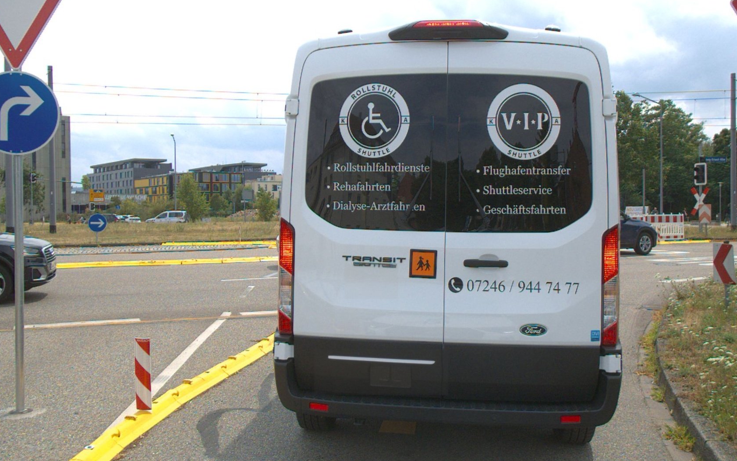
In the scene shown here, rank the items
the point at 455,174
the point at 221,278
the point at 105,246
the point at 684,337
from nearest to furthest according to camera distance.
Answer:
the point at 455,174 → the point at 684,337 → the point at 221,278 → the point at 105,246

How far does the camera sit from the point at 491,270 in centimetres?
378

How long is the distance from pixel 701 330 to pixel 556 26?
4.86 metres

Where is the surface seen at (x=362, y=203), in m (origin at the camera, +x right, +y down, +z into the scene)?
(-0.03, -0.14, 3.90)

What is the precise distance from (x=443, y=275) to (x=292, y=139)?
43.7 inches

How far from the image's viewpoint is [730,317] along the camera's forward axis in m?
8.42

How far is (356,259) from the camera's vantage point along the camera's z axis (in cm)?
391

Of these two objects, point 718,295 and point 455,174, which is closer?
point 455,174

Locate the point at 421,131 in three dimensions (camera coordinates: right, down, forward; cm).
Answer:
(30, -54, 401)

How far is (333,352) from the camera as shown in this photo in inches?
154

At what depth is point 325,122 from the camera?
13.3ft

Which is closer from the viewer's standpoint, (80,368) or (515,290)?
(515,290)

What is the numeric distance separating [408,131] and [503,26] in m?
0.76

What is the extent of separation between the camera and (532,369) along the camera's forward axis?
3733 millimetres

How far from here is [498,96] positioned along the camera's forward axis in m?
3.86

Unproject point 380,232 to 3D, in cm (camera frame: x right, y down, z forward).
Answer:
(6, 1, 390)

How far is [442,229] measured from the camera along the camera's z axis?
3.82m

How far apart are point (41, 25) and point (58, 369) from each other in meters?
3.16

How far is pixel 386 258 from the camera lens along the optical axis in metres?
3.84

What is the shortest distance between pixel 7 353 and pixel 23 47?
12.0 ft

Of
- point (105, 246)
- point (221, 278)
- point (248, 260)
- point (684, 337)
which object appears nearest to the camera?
point (684, 337)

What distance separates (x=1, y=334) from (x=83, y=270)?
8.13 m
